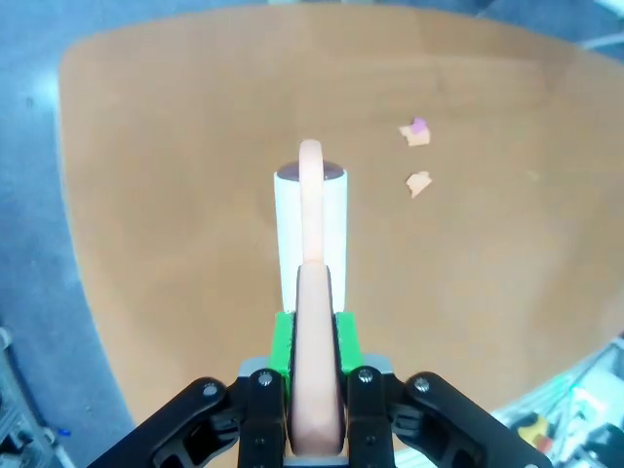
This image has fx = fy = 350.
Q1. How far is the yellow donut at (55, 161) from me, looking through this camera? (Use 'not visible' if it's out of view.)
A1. not visible

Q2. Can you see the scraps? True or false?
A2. True.

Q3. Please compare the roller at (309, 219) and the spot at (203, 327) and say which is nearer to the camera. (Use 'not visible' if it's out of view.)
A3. The roller at (309, 219) is nearer the lens.

